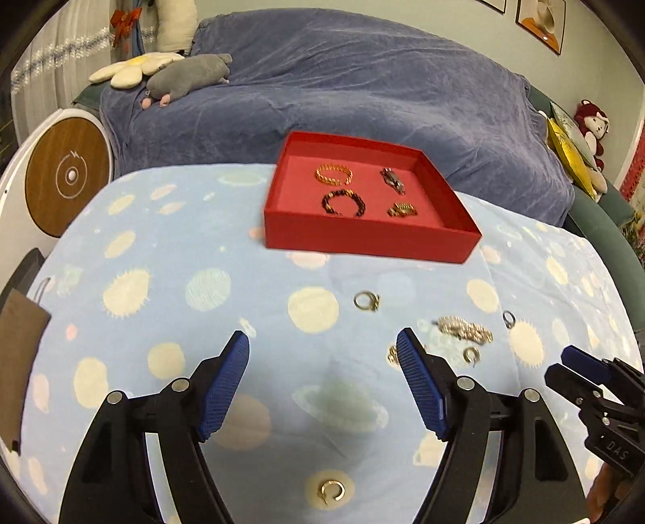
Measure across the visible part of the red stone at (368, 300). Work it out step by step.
Actual span: about 2.5 cm
Endpoints: (353, 299), (379, 302)
Span in the image = sqrt((379 - 353)^2 + (302 - 299)^2) = 26 px
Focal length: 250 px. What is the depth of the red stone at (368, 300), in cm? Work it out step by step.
Distance from the camera = focal length * actual span / span in the image = 250 * 2.5 / 26 = 24.0 cm
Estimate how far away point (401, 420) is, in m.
0.16
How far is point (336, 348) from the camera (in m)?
0.20
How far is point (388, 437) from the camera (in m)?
0.15
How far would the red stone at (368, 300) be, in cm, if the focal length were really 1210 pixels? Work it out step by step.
Distance from the camera = focal length * actual span / span in the image = 1210 * 2.5 / 26 = 116.3 cm
